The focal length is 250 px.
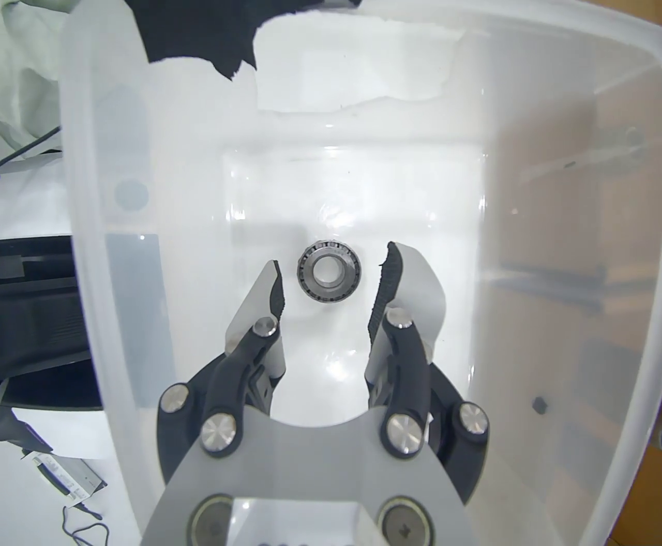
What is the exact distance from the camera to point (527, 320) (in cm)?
13.1

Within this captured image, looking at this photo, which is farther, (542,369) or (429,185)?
(429,185)

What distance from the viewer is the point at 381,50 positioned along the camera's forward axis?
0.08 m

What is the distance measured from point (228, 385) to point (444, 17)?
120 mm

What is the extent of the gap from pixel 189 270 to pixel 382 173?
0.14 metres

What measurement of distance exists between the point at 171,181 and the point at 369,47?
13.3cm

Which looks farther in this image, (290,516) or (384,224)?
(384,224)

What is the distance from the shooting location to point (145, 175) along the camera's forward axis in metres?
0.15

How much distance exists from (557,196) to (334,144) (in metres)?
0.12

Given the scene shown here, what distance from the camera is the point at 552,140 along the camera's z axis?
0.11m

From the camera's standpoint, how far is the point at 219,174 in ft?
0.50

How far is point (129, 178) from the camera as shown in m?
0.15

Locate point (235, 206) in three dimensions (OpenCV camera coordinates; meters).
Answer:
(-0.055, -0.036, 0.155)

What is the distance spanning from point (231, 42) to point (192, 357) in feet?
0.57

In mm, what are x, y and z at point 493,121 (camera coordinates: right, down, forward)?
(97, -81, 133)

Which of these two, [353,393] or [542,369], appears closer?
[542,369]

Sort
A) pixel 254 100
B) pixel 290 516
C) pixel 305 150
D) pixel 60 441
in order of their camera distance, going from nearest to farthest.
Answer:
pixel 290 516, pixel 254 100, pixel 305 150, pixel 60 441

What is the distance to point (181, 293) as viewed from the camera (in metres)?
0.16

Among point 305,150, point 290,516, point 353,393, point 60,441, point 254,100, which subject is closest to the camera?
point 290,516

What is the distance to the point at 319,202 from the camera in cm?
15.7

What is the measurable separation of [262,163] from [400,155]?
8.6cm

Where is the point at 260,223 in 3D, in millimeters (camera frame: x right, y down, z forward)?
(-40, -26, 157)

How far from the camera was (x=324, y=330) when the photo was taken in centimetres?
16.8
